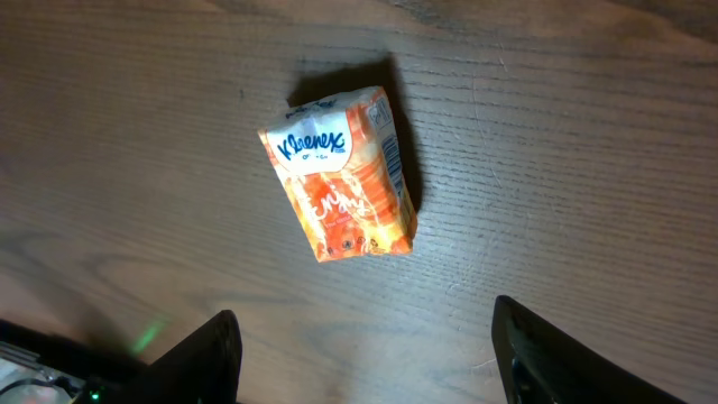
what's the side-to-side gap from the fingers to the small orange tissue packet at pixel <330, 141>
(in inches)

Left by 0.4in.

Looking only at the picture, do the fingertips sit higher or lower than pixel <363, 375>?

Higher.

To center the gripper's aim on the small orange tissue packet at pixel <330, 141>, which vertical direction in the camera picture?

Up.

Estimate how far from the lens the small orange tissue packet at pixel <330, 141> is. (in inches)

5.6in.

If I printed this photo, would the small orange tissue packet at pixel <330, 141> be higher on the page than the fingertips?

Yes.

